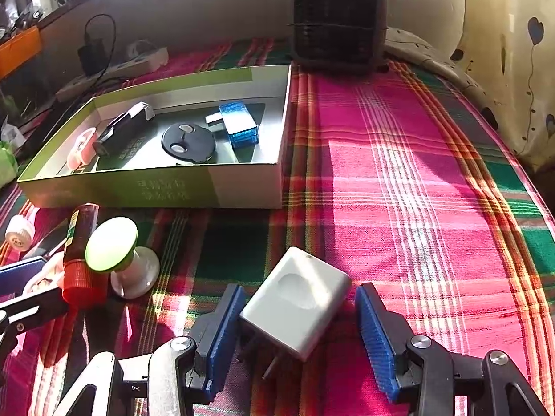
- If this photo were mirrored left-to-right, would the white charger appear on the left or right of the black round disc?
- Left
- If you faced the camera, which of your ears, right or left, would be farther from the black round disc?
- Left
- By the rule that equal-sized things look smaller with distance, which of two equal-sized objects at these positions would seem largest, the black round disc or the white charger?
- The white charger
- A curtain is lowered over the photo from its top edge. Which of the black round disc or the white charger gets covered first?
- The black round disc
